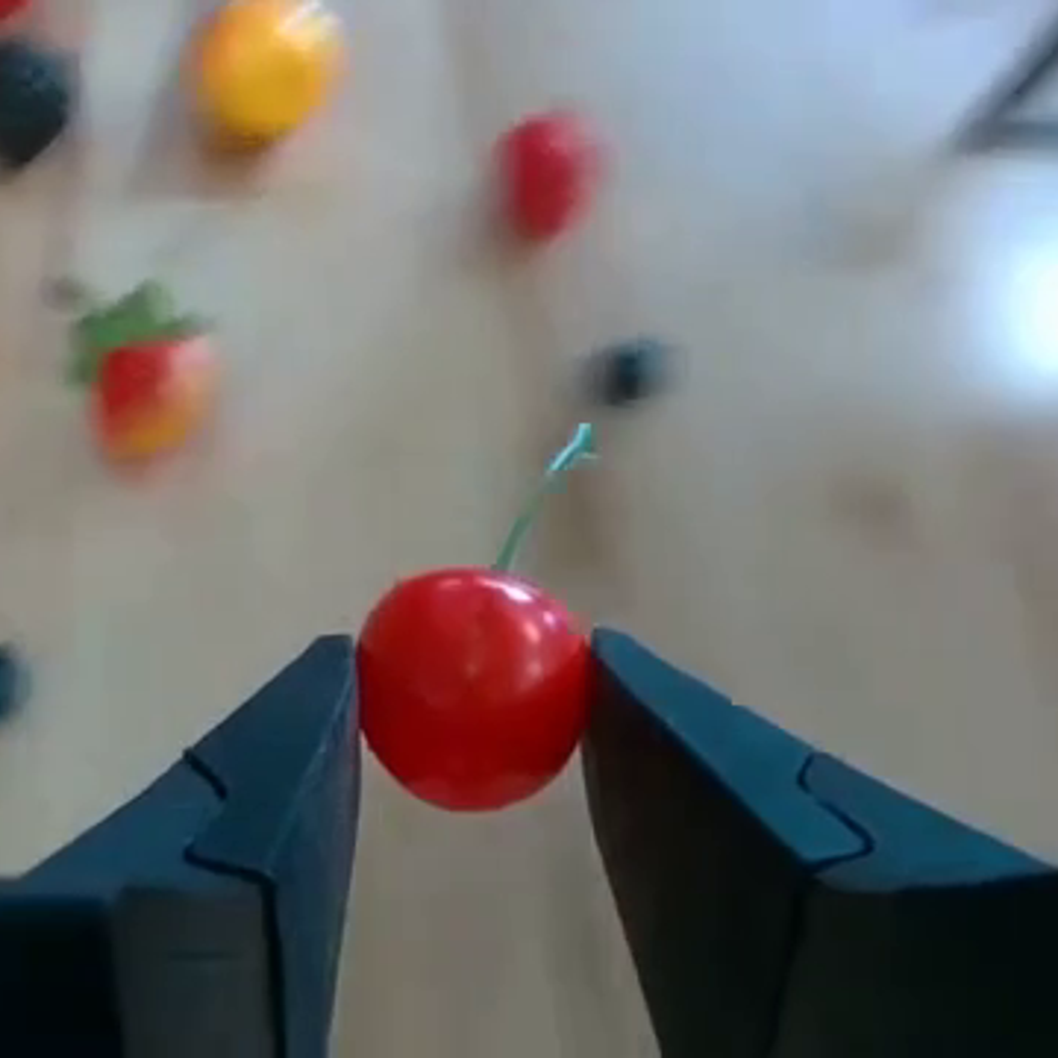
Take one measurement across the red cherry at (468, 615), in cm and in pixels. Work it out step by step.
Real span ≈ 2.2 cm
Endpoints: (369, 615), (577, 617)
Apparent span = sqrt((577 - 369)^2 + (617 - 615)^2) = 208 px
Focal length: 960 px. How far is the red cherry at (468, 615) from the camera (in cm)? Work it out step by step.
Distance from the camera = focal length * real span / apparent span = 960 * 2.2 / 208 = 10.2 cm
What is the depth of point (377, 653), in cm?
10.0
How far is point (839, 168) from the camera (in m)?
0.253
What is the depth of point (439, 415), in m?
0.206
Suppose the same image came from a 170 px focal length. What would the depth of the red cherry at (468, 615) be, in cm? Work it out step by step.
Distance from the camera = focal length * real span / apparent span = 170 * 2.2 / 208 = 1.8 cm
